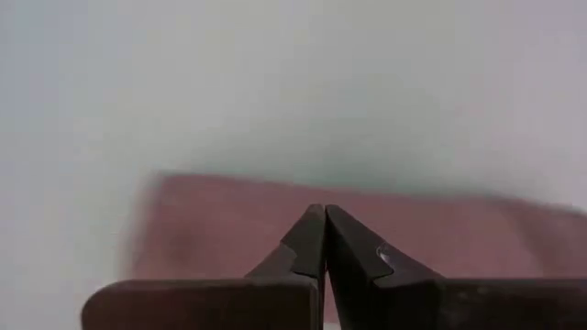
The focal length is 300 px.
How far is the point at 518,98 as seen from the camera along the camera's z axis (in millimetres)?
185

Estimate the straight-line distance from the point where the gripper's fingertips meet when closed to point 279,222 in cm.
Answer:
6.1

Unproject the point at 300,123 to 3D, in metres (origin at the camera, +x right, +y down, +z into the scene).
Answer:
(0.003, -0.027, 0.179)

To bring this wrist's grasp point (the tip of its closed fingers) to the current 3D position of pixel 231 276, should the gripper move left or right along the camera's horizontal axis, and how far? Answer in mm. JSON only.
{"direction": "left", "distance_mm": 44}

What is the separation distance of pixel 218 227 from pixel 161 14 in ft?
0.411

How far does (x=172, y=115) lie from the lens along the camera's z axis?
17.3 cm

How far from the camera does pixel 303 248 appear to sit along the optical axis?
7.1 centimetres

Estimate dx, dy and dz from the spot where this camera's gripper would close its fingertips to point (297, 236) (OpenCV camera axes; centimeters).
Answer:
(-1.0, -0.1, -3.1)

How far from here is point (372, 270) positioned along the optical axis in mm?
61

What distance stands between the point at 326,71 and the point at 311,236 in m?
0.125

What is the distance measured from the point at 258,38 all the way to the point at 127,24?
7.3cm

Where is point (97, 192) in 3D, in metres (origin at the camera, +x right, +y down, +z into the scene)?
(-0.115, 0.014, 0.170)

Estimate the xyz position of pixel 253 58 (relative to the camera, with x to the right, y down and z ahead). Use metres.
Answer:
(-0.025, -0.064, 0.174)

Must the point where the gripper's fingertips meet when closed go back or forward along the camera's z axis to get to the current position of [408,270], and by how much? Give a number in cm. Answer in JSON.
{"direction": "back", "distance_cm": 4.9}

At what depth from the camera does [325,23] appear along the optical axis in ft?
0.572

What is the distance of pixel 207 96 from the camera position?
0.569ft

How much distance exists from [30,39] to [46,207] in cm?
9.3

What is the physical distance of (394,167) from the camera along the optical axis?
0.185 m

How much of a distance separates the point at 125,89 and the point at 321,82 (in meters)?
0.113

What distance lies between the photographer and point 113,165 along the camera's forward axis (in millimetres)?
171

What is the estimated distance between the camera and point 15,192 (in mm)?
165

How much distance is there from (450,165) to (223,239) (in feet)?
0.475
